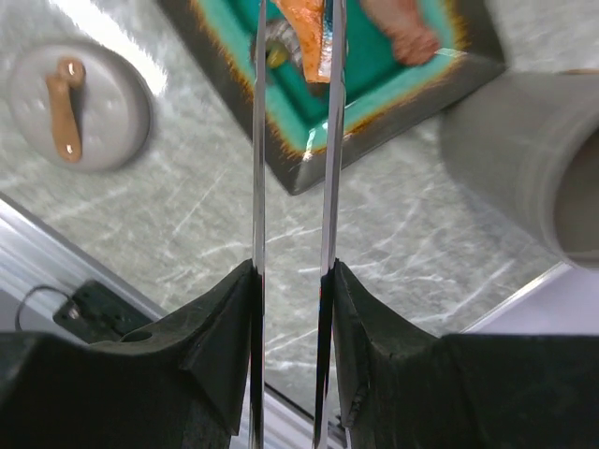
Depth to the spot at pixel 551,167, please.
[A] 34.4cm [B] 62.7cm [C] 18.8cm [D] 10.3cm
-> [C]
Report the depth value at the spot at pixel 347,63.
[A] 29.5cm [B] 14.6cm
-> [A]
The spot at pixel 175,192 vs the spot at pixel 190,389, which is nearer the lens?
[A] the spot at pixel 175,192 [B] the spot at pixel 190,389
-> [B]
